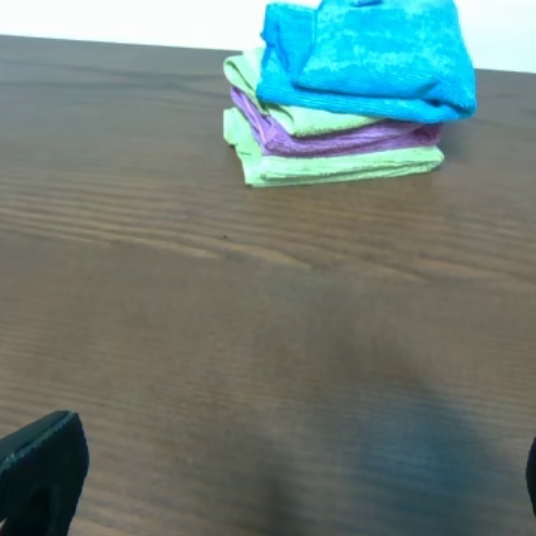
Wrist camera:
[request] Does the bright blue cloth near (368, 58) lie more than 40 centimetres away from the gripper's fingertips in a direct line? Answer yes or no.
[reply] No
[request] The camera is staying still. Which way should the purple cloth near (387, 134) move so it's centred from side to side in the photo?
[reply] Left
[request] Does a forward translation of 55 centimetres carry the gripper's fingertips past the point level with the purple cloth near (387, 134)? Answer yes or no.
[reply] Yes
